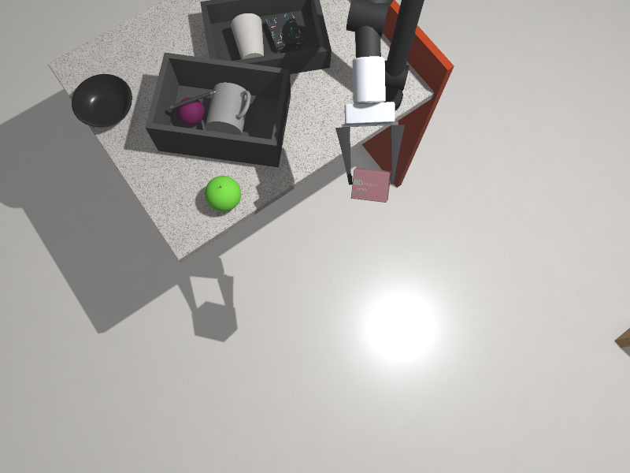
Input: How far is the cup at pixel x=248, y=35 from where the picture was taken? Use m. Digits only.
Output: 1.38
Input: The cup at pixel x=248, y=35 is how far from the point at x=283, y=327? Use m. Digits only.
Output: 0.95
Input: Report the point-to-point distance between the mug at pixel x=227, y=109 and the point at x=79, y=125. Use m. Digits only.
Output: 1.04
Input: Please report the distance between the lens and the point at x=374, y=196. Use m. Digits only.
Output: 1.01
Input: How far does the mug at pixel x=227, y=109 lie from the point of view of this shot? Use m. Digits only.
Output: 1.31
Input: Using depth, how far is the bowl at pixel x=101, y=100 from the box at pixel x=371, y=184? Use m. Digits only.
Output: 0.79
